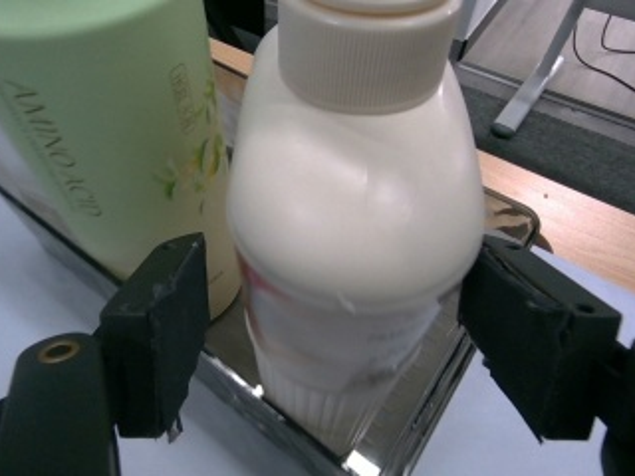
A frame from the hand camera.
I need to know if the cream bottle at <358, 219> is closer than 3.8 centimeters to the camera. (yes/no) no
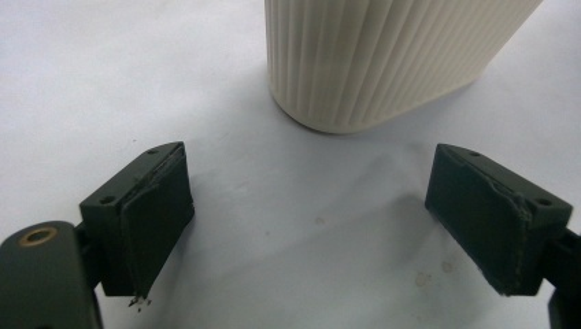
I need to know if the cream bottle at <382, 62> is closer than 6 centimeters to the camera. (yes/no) no
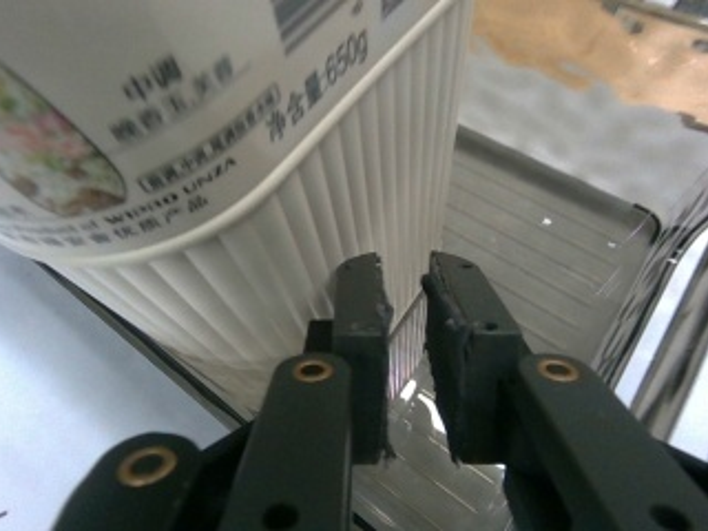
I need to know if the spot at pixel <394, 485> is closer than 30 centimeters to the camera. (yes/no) yes
